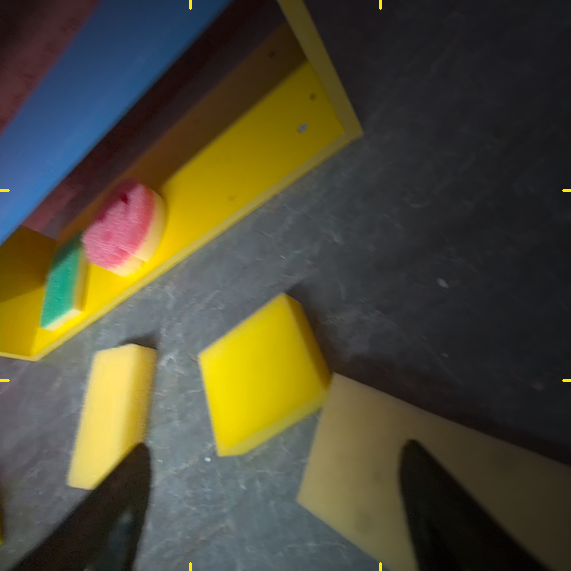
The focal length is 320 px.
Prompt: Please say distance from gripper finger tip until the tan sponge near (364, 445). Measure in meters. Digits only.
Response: 0.091

